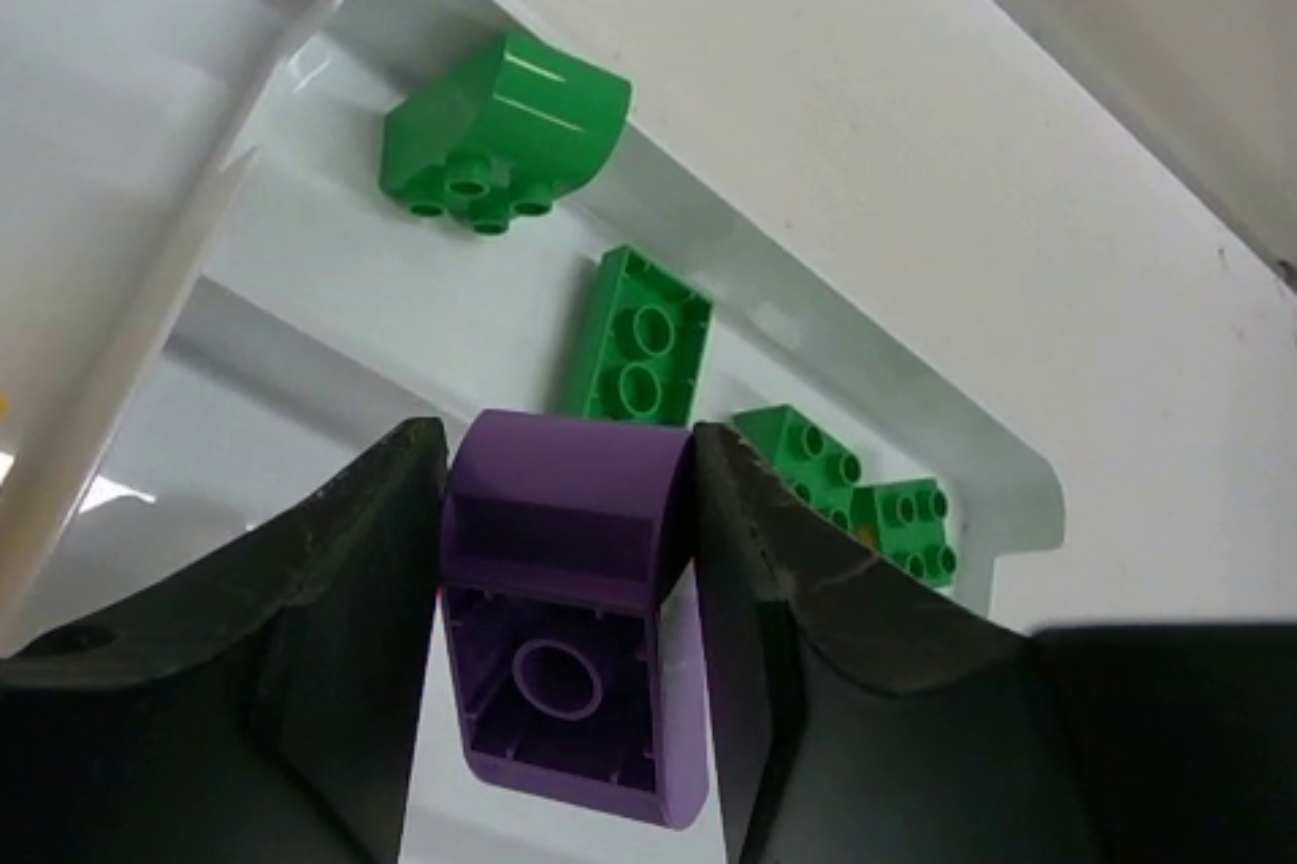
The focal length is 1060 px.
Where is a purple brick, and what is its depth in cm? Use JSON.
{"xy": [569, 518], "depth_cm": 13.3}
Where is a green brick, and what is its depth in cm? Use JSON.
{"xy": [648, 320], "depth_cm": 26.4}
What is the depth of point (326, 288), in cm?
21.8
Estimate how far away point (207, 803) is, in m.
0.06
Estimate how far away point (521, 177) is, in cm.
22.0
